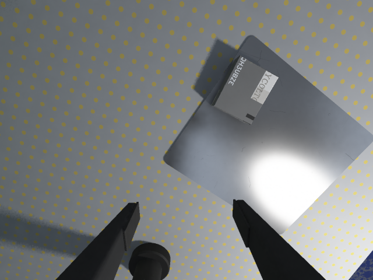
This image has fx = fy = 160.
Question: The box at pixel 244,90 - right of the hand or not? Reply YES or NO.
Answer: YES

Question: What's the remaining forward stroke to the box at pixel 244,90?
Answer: That'd be 16.6 centimeters.

